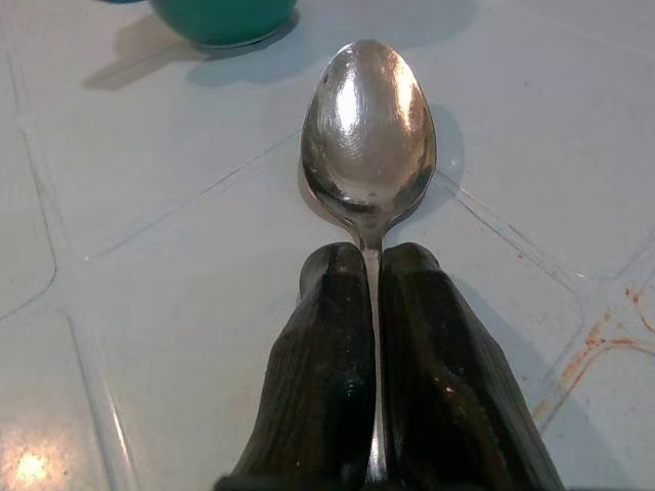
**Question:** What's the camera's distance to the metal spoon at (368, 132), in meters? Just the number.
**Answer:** 0.120

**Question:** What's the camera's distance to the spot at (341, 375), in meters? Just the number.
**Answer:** 0.061

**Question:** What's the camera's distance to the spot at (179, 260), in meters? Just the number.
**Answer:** 0.115

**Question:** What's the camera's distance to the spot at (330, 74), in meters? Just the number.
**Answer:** 0.123

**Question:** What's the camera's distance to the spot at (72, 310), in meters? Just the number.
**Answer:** 0.108

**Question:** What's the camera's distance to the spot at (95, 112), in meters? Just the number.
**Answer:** 0.163

